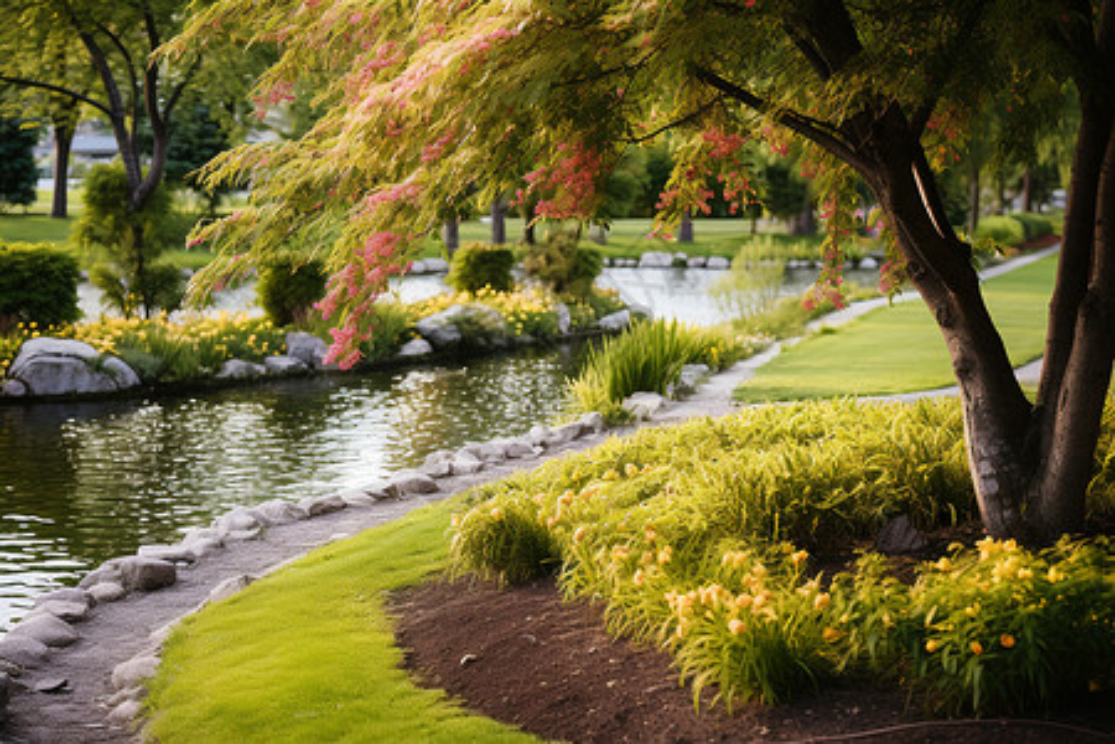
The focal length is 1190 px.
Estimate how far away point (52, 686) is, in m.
5.80
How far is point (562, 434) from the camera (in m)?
11.60
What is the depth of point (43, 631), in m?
6.48
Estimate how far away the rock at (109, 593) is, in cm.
722.7
